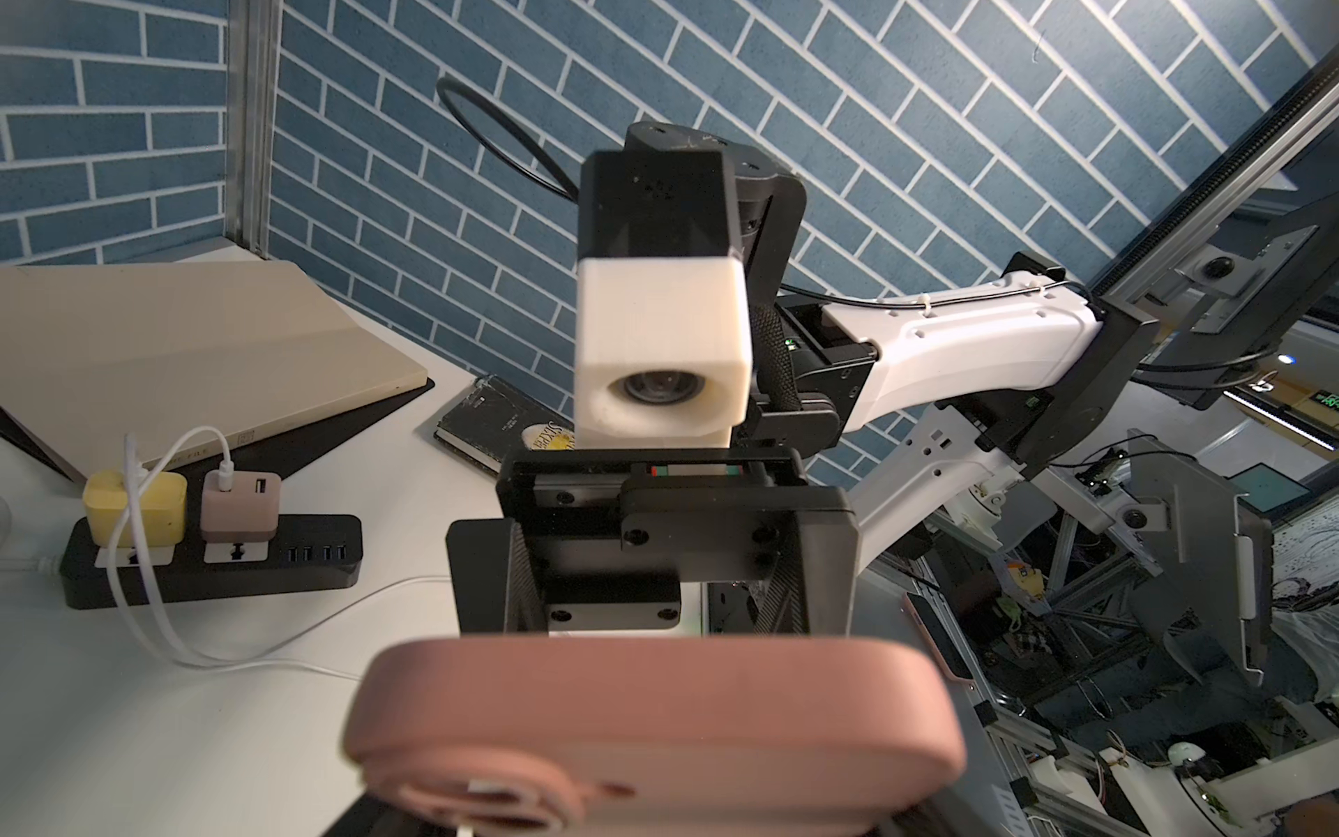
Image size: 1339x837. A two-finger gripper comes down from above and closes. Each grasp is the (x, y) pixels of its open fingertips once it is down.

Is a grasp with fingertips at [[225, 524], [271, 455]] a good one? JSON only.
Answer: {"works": false, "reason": "misses"}

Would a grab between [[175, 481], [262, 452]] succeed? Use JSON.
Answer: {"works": true}

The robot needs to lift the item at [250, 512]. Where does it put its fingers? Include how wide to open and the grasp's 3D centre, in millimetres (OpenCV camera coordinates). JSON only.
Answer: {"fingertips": [[198, 460], [247, 462]], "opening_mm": 23, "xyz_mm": [-274, 7, 298]}

